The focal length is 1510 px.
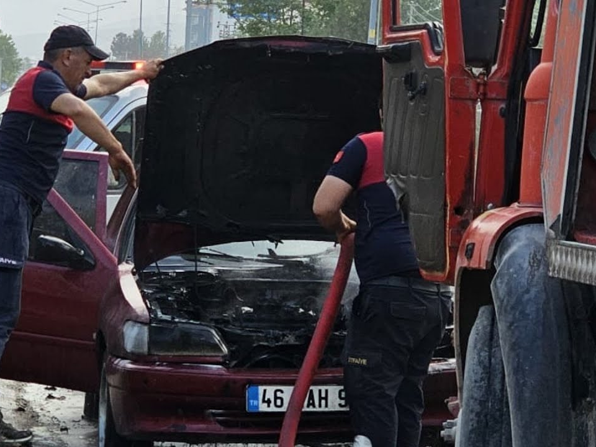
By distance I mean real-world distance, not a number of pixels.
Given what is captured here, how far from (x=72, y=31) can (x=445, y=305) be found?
233 centimetres

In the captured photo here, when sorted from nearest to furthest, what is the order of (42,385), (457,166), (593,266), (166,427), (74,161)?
(593,266)
(457,166)
(166,427)
(74,161)
(42,385)

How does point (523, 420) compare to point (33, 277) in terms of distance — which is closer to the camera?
point (523, 420)

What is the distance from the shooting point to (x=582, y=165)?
356 cm

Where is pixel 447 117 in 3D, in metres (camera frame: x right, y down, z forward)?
(0.47, -0.33, 4.74)

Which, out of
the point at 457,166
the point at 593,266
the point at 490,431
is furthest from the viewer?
the point at 457,166

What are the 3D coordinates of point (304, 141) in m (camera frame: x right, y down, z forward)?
(0.03, -0.43, 7.92)

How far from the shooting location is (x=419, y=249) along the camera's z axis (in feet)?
16.8

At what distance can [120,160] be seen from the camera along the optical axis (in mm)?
6888

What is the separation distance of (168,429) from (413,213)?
5.81 feet

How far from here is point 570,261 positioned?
3466 millimetres

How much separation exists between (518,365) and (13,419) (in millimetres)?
4864

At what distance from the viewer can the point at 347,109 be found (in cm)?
778

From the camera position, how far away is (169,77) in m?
7.40

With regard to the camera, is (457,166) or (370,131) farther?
(370,131)

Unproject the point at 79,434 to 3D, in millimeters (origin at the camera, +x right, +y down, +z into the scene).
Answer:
(-1139, 1097, 7814)

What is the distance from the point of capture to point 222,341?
21.5ft

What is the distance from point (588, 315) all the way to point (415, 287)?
244cm

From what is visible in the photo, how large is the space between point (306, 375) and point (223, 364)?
0.40m

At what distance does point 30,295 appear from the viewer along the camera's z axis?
24.1ft

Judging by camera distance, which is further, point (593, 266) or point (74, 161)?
point (74, 161)

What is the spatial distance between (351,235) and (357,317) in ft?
1.35

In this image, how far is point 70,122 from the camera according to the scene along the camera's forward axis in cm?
725
